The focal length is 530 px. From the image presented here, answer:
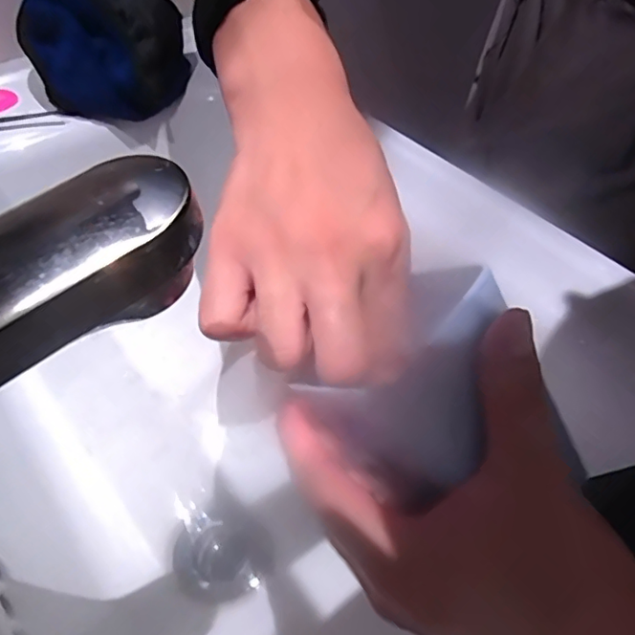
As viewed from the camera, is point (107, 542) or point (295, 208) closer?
point (295, 208)

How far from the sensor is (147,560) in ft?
1.100

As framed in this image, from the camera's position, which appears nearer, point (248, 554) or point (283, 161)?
point (283, 161)

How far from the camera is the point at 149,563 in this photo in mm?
334

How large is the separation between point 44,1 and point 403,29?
29.4cm

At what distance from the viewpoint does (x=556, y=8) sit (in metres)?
0.401

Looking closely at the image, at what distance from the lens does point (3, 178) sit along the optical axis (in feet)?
1.309

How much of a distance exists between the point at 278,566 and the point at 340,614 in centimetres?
4.7

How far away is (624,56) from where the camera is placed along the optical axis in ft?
1.236

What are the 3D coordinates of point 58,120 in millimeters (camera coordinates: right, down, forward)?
(-199, -151, 411)

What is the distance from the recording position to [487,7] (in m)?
0.480

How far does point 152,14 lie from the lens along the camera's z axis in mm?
439

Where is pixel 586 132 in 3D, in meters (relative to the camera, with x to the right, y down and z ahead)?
(0.200, -0.138, 0.398)

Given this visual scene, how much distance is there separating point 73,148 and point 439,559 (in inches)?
15.63

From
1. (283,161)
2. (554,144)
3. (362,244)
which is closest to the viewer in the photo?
(362,244)

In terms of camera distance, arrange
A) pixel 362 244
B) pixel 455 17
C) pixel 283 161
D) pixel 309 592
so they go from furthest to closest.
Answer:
pixel 455 17 > pixel 309 592 > pixel 283 161 > pixel 362 244

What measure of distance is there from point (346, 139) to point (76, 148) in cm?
28.6

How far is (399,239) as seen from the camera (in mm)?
205

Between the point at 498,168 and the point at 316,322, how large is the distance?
311mm

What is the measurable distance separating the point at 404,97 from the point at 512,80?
107 millimetres

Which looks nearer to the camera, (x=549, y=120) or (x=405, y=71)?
(x=549, y=120)

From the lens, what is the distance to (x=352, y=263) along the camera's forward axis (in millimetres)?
203

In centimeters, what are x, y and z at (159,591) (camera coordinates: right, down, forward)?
(-9.5, 16.5, 32.2)
